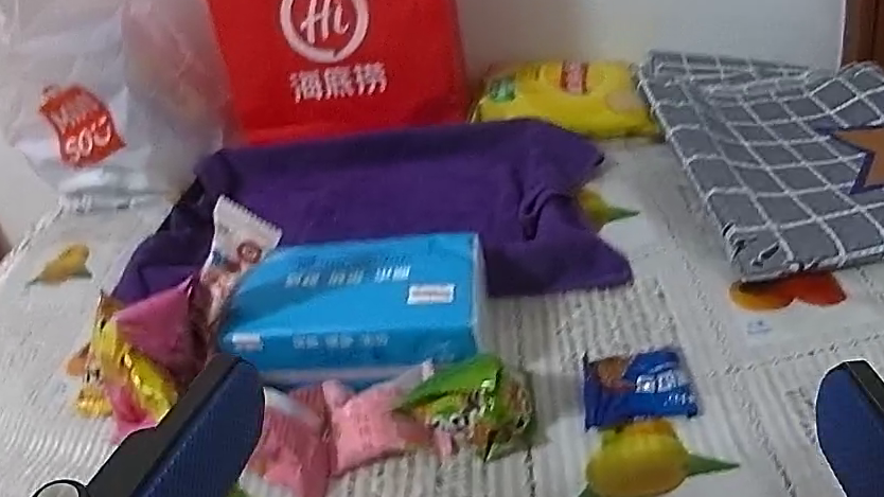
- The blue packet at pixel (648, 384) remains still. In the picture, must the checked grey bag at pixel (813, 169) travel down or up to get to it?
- down
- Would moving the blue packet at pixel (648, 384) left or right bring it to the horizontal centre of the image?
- left
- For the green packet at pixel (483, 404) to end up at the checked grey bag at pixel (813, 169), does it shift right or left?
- right
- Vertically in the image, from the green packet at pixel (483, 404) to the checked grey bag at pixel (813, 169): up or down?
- up
